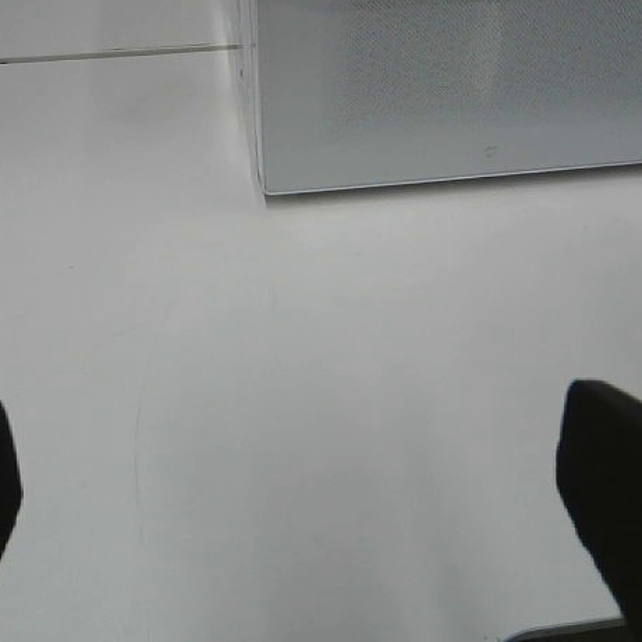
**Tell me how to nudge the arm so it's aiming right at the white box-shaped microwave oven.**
Right by 64 mm, then up by 39 mm.

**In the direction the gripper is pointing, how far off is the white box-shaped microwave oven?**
About 393 mm.

